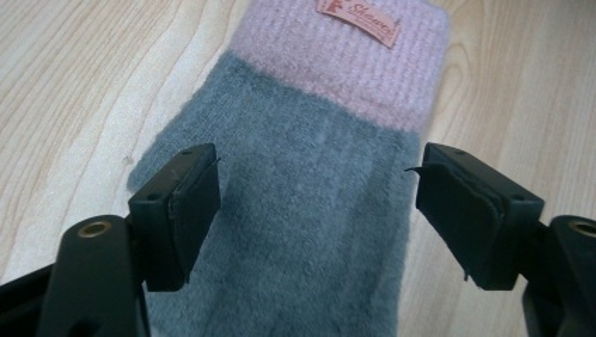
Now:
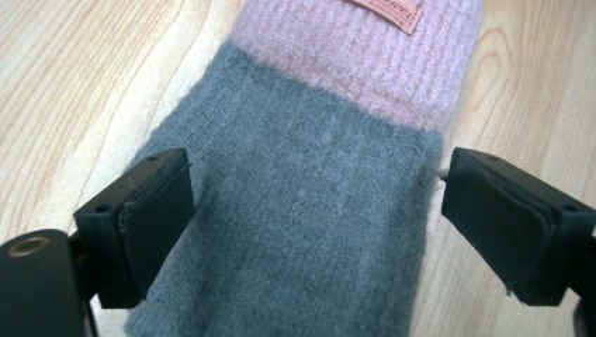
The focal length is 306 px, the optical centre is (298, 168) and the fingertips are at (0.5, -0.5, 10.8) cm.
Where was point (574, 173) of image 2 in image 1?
[524, 170]
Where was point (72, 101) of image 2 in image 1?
[69, 99]
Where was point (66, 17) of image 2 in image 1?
[64, 21]
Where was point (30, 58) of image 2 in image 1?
[27, 58]
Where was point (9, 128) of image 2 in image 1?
[5, 123]
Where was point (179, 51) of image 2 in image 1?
[172, 55]
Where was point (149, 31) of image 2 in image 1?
[144, 36]
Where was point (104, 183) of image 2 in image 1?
[99, 176]
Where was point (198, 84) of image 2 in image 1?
[201, 91]
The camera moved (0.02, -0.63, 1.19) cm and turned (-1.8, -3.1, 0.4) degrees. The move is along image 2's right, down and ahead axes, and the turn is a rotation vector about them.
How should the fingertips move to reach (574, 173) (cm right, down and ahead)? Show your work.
In image 1: (524, 170)
Lens distortion: small
Without the rotation = (524, 170) rotated by (1.8, 3.1, -0.4) degrees = (551, 159)
Parallax in x = 551 − 574 = -23 px
Pixels from centre = 551 − 298 = 253 px
Depth = (focal length × move right − pixels from centre × move ahead) / parallax = (306 × 0.02 − 253 × 1.19) / (-23) = (6.12 − 301.07) / (-23) = -294.95 / (-23) = 12.8 cm
Right of the camera ≈ 11.7 cm
Down from the camera ≈ 0.2 cm
From the fingertips = (right, down, depth) − fingertips = (11.7, 0.2, 12.8) − (0.5, -0.5, 10.8) = (11.2, 0.7, 2.0) cm
Between the fingers? no
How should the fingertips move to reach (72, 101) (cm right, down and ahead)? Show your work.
In image 1: (69, 99)
Lens distortion: small
Without the rotation = (69, 99) rotated by (1.8, 3.1, -0.4) degrees = (92, 93)
Parallax in x = 92 − 72 = 20 px
Pixels from centre = 92 − 298 = -206 px
Depth = (focal length × move right − pixels from centre × move ahead) / parallax = (306 × 0.02 − (-206) × 1.19) / 20 = (6.12 − (-245.14)) / 20 = 251.26 / 20 = 12.6 cm
Right of the camera = (x − centre x) × depth / focal length = (72 − 298) × 12.6 / 306 = -9.3 cm
Down from the camera = (y − centre y) × depth / focal length = (101 − 168) × 12.6 / 306 = -2.8 cm
From the fingertips = (right, down, depth) − fingertips = (-9.3, -2.8, 12.6) − (0.5, -0.5, 10.8) = (-9.8, -2.3, 1.8) cm
Between the fingers? no
